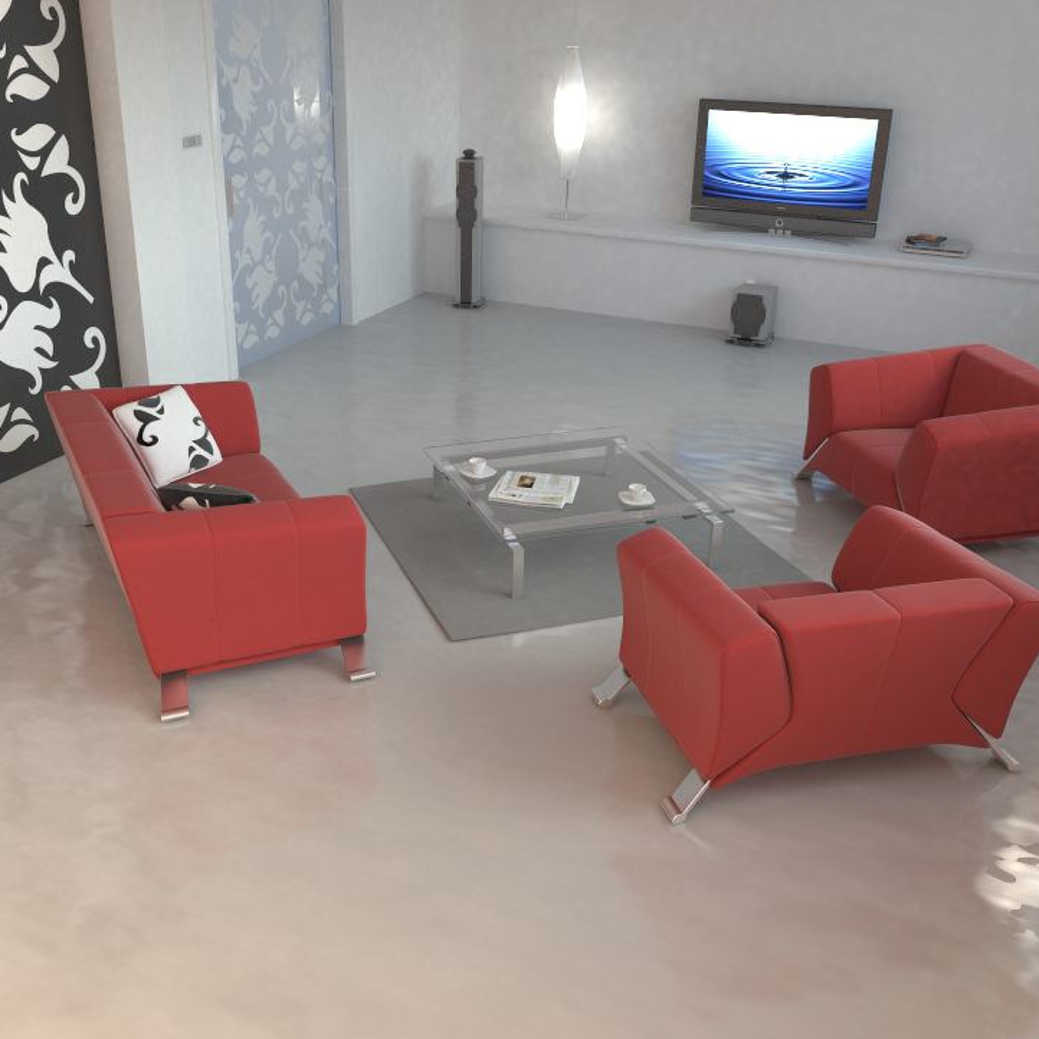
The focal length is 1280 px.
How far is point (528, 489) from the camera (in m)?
5.795
